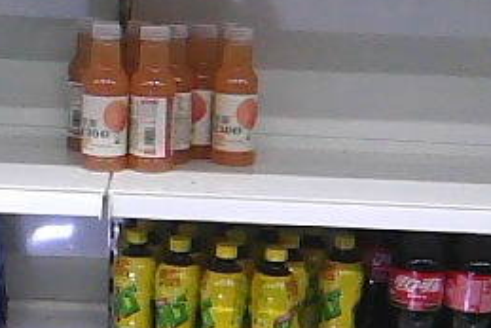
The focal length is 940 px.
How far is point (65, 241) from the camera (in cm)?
156.6
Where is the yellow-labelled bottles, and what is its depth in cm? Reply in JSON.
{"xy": [224, 308], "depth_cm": 129.0}
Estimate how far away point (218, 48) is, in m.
1.362
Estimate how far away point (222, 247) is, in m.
1.288
